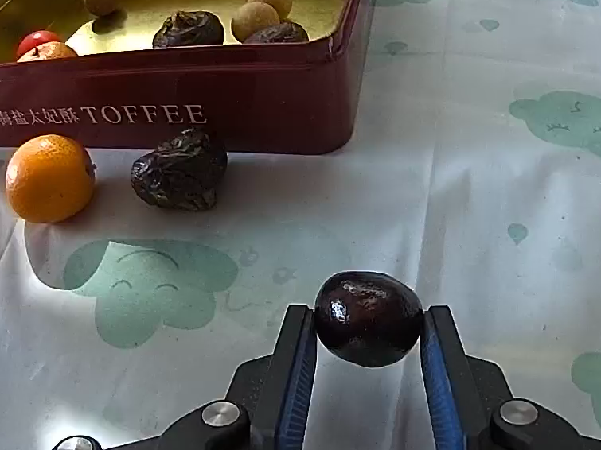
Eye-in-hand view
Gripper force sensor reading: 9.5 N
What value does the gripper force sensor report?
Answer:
The gripper force sensor reports 9.5 N.
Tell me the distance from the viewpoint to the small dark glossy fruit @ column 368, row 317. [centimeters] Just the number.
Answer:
11.0
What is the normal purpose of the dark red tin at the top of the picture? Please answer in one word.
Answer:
Storage
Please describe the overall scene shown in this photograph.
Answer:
A two-jawed gripper holds a dark, glossy, rounded object above a pale tablecloth printed with green smiling shapes. Behind it stands a dark red tin with a gold-coloured interior containing several small fruit-like items. An orange fruit and a dark, wrinkled item lie on the cloth in front of the tin.
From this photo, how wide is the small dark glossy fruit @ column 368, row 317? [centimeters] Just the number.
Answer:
2.6
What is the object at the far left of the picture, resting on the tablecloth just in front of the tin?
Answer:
It is a small, round orange citrus fruit.
